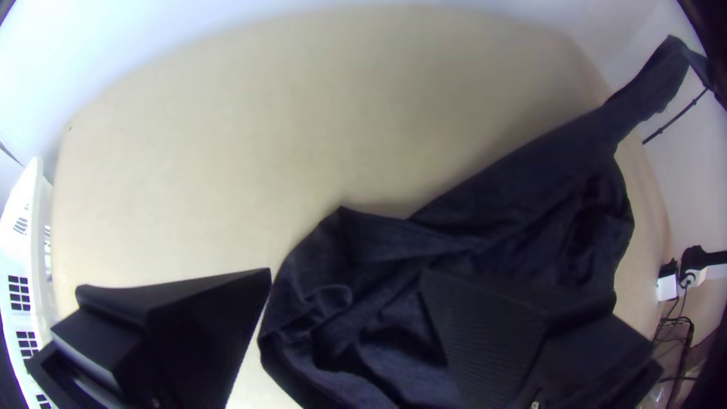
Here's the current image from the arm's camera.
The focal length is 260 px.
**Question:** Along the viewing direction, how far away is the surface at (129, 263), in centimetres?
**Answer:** 17.0 cm

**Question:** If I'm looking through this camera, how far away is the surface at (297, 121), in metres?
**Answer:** 0.223 m

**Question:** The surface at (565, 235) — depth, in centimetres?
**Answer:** 17.8 cm

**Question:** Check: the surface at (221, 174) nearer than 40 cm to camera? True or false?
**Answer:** True

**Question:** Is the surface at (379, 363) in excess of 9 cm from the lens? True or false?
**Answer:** True

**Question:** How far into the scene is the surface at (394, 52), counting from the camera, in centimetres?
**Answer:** 26.5 cm

